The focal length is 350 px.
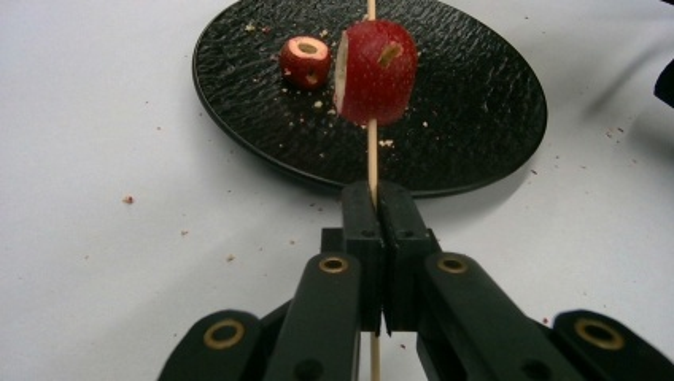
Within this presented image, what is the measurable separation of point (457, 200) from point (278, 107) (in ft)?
0.349

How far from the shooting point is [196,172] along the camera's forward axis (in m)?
0.170

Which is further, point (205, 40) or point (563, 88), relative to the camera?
point (563, 88)

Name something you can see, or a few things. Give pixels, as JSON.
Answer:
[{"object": "thin wooden skewer", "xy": [372, 157]}]

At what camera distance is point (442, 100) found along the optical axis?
0.211 meters

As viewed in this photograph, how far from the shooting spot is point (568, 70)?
271mm

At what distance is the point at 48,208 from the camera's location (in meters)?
0.150

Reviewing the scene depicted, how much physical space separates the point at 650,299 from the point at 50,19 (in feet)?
1.263

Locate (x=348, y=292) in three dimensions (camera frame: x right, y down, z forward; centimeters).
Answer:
(0.2, 1.8, 6.1)

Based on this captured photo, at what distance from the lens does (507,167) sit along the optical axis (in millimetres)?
165

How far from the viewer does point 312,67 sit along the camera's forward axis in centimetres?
19.1

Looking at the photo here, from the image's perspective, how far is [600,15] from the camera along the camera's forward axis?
1.121ft

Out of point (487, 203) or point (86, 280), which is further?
point (487, 203)

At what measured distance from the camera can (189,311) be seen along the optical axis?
130 mm

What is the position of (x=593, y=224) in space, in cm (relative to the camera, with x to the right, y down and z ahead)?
(13.3, 1.8, 17.8)

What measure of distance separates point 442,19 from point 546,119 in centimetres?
11.9

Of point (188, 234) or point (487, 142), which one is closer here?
point (188, 234)

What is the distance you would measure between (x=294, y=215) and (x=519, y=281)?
10.5cm
